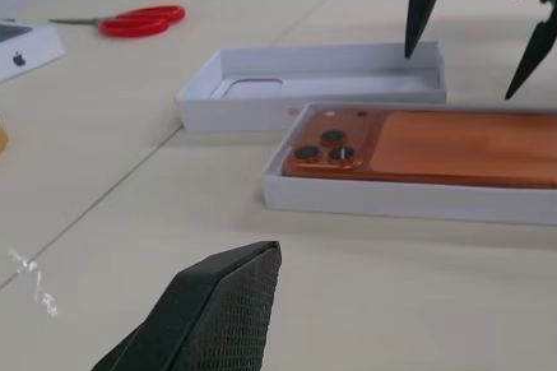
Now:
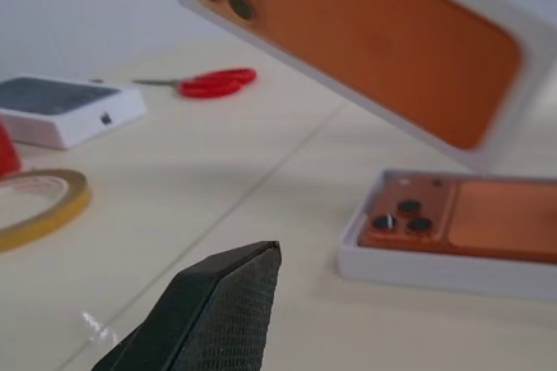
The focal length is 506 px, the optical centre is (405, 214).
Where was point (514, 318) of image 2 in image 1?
[432, 238]
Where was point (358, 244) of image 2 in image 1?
[282, 174]
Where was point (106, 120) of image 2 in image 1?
[19, 61]
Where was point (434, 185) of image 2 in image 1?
[358, 116]
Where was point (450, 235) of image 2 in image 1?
[372, 162]
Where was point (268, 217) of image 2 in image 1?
[194, 154]
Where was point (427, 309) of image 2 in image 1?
[350, 234]
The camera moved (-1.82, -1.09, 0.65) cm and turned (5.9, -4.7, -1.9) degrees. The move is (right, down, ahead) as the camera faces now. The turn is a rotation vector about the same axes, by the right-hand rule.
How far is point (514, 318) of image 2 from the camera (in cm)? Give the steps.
In image 1: (432, 238)
Lens distortion: small
Without the rotation = (432, 238) rotated by (-5.9, 4.7, 1.9) degrees = (473, 293)
Parallax in x = 473 - 514 = -41 px
Pixels from centre = 473 - 405 = 68 px
Depth = (focal length * move right - pixels from centre * move ahead) / parallax = (506 * (-1.82) - 68 * 0.65) / (-41) = (-920.92 - 44.2) / (-41) = -965.12 / (-41) = 23.5 cm
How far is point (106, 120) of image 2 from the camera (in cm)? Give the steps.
In image 1: (19, 61)
Lens distortion: too large to triangulate
Depth by eye ≈ 47.1 cm
